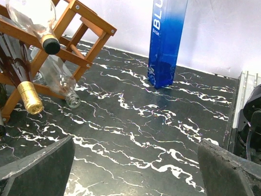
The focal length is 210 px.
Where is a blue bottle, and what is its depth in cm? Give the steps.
Pixel: (166, 43)
Edge pixels: (150, 41), (179, 44)
Span in the image = sqrt((179 - 150)^2 + (44 - 41)^2) = 29 px
True span: about 7.6 cm
Distance = focal length * true span / span in the image = 210 * 7.6 / 29 = 55.0 cm
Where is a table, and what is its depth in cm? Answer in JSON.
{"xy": [129, 125], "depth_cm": 51.3}
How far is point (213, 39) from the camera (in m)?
0.639
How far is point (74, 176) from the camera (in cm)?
41.9
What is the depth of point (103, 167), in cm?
43.3
